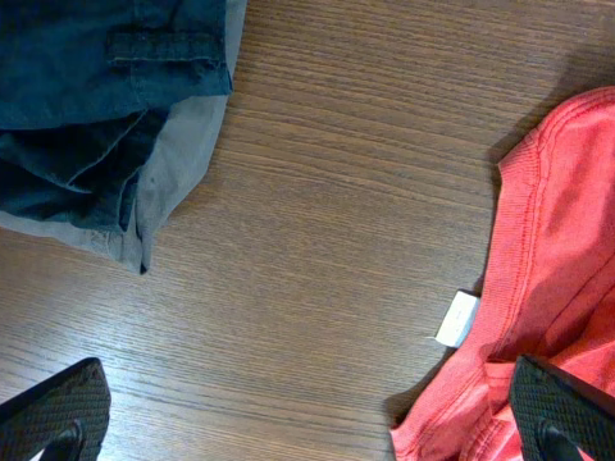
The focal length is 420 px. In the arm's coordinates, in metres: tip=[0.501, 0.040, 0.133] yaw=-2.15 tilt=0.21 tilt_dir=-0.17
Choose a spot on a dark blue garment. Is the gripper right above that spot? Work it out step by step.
Dark blue garment: at (45, 81)
Where the gripper would land: (333, 227)
Offset right in the picture: about -0.118 m
Offset up in the picture: about 0.072 m
Picture right, in the arm's axes = (cos(yaw), sin(yaw)) = (cos(-2.15), sin(-2.15)) = (-0.547, -0.837)
Picture up, in the arm's axes = (-sin(yaw), cos(yaw)) = (0.837, -0.547)
Move = offset right * picture right + offset up * picture up = -0.118 * (-0.547, -0.837) + 0.072 * (0.837, -0.547) = (0.125, 0.059) m
Target = tip + move = (0.501, 0.040) + (0.125, 0.059) = (0.626, 0.099) m
Length of the move = sqrt(0.125^2 + 0.059^2) = 0.138 m
Lined up (within 0.02 m)? 0.138 >= 0.02, so no
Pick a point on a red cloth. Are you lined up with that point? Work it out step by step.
Red cloth: at (602, 300)
Where the gripper would land: (333, 227)
Offset right in the picture: about 0.146 m
Offset up in the picture: about -0.035 m
Picture right, in the arm's axes = (cos(yaw), sin(yaw)) = (cos(-2.15), sin(-2.15)) = (-0.547, -0.837)
Picture up, in the arm's axes = (-sin(yaw), cos(yaw)) = (0.837, -0.547)
Move = offset right * picture right + offset up * picture up = 0.146 * (-0.547, -0.837) + (-0.035) * (0.837, -0.547) = (-0.109, -0.103) m
Target = tip + move = (0.501, 0.040) + (-0.109, -0.103) = (0.392, -0.063) m
Length of the move = sqrt((-0.109)^2 + (-0.103)^2) = 0.150 m
Lined up (within 0.02 m)? 0.150 >= 0.02, so no
